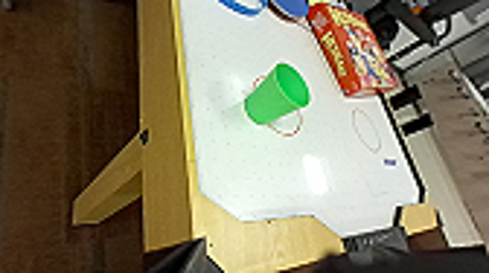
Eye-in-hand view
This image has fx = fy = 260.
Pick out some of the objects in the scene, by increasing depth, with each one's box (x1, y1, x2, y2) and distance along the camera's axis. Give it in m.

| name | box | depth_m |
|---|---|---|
| green plastic cup | [244, 64, 309, 125] | 0.382 |
| red cereal box | [309, 3, 399, 96] | 0.749 |

